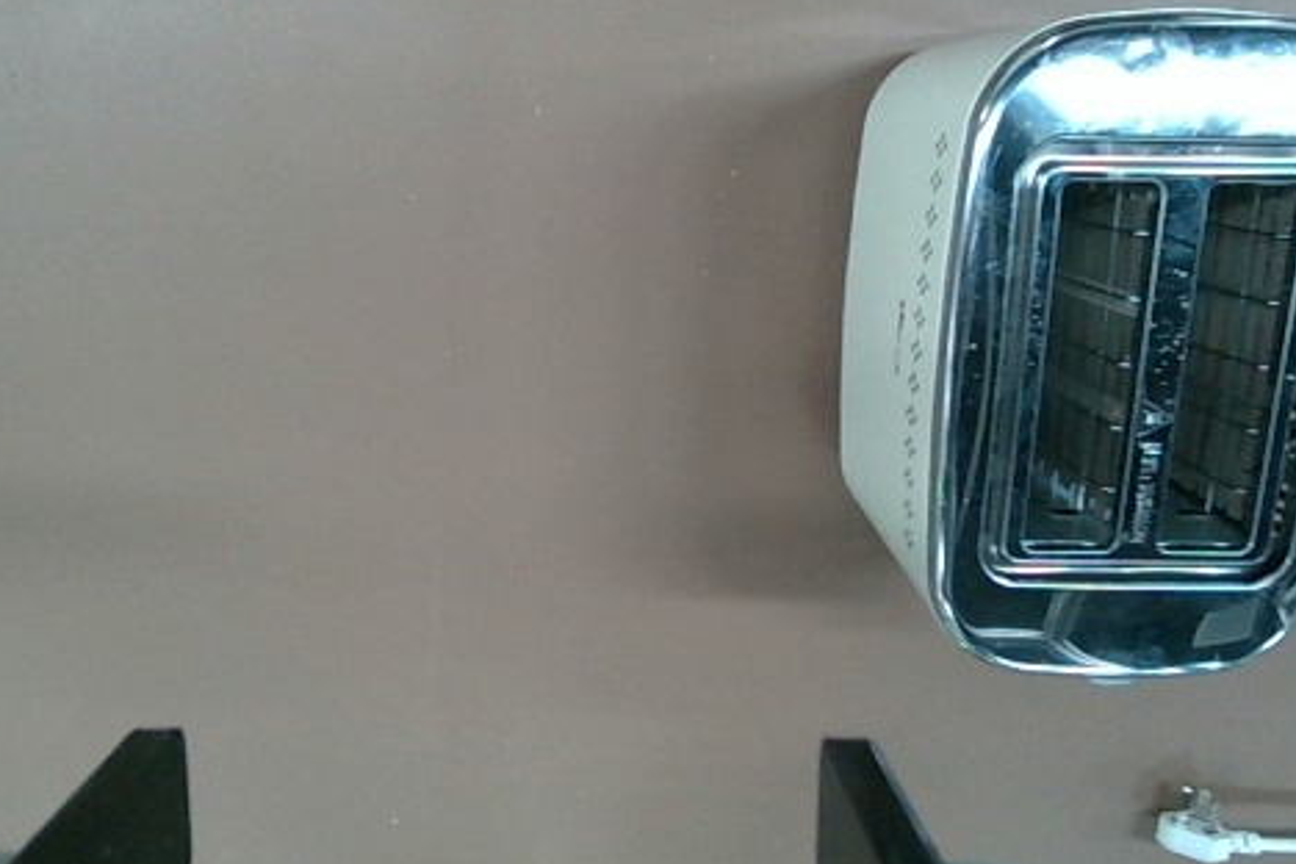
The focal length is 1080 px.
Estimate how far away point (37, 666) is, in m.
0.611
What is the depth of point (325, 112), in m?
0.545
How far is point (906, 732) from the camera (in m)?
0.621
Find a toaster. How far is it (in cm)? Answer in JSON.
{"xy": [1120, 214], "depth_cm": 39.6}
